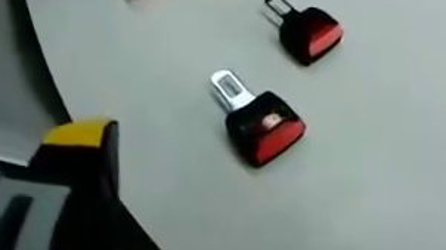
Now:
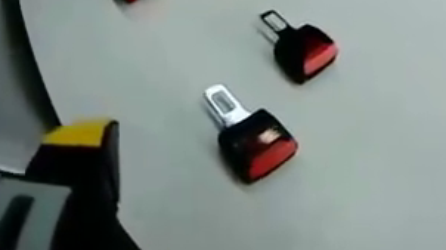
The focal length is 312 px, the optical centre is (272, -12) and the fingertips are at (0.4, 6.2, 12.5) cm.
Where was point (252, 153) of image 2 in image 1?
[259, 136]
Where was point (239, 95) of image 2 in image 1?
[245, 79]
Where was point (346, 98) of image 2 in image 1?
[352, 79]
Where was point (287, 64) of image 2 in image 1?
[292, 46]
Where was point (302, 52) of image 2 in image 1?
[306, 34]
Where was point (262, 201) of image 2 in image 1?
[270, 186]
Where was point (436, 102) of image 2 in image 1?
[441, 85]
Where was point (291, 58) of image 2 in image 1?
[296, 40]
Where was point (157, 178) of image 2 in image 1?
[165, 165]
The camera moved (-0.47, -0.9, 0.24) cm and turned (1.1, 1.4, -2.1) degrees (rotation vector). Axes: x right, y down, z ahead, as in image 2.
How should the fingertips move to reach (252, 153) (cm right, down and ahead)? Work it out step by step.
Same point in image 1: (259, 136)
Lens distortion: too large to triangulate
Depth by eye ≈ 20.8 cm
Right of the camera ≈ -1.4 cm
Down from the camera ≈ 12.3 cm
Offset = (right, down, depth) - fingertips = (-1.4, 12.3, 20.8) - (0.4, 6.2, 12.5) = (-1.8, 6.1, 8.3) cm
If I closed now, would that point be between the fingertips? no
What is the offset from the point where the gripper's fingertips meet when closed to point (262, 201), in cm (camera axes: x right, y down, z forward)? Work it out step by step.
Same point in image 1: (270, 186)
Lens distortion: too large to triangulate
Depth by eye ≈ 20.0 cm
Right of the camera ≈ -0.8 cm
Down from the camera ≈ 16.5 cm
Offset = (right, down, depth) - fingertips = (-0.8, 16.5, 20.0) - (0.4, 6.2, 12.5) = (-1.2, 10.3, 7.5) cm
If I closed now, would that point be between the fingertips? no
